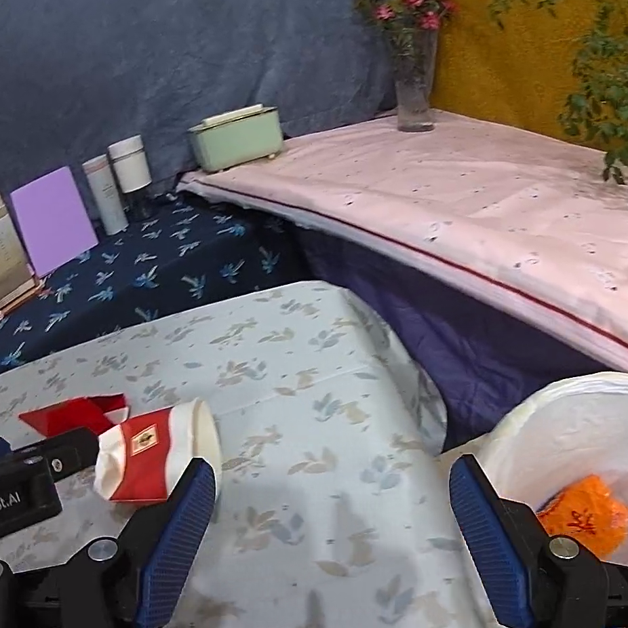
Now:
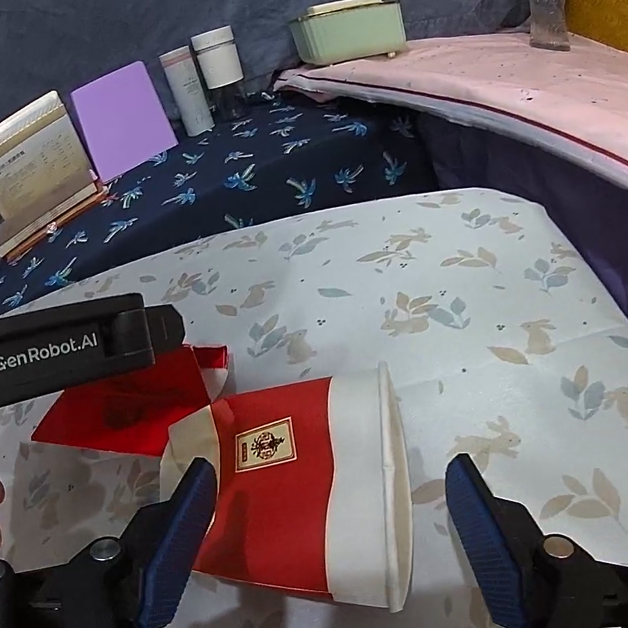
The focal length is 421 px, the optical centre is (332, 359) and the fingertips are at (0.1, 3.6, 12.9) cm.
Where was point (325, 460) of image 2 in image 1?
[167, 443]
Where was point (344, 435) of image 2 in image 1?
[174, 431]
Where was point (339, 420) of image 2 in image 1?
[173, 424]
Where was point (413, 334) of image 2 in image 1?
[232, 385]
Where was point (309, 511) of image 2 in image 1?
[160, 464]
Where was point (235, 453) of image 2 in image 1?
[131, 445]
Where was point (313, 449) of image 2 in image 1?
[163, 438]
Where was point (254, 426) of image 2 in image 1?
[140, 431]
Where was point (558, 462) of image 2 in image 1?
[302, 445]
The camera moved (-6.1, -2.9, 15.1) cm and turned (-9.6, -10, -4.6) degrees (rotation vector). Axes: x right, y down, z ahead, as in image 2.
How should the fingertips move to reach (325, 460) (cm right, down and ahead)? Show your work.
In image 1: (167, 443)
Lens distortion: too large to triangulate
Depth by eye ≈ 12.3 cm
Right of the camera = (x - centre x) * depth / focal length = (325 - 332) * 12.3 / 421 = -0.2 cm
Down from the camera = (y - centre y) * depth / focal length = (460 - 359) * 12.3 / 421 = 3.0 cm
Offset = (right, down, depth) - fingertips = (-0.2, 3.0, 12.3) - (0.1, 3.6, 12.9) = (-0.3, -0.6, -0.6) cm
Between the fingers? yes
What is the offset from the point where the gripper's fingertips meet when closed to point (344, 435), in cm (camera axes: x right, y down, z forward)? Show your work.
In image 1: (174, 431)
Lens distortion: too large to triangulate
Depth by eye ≈ 12.3 cm
Right of the camera = (x - centre x) * depth / focal length = (344 - 332) * 12.3 / 421 = 0.4 cm
Down from the camera = (y - centre y) * depth / focal length = (435 - 359) * 12.3 / 421 = 2.2 cm
Offset = (right, down, depth) - fingertips = (0.4, 2.2, 12.3) - (0.1, 3.6, 12.9) = (0.3, -1.4, -0.6) cm
Between the fingers? maybe
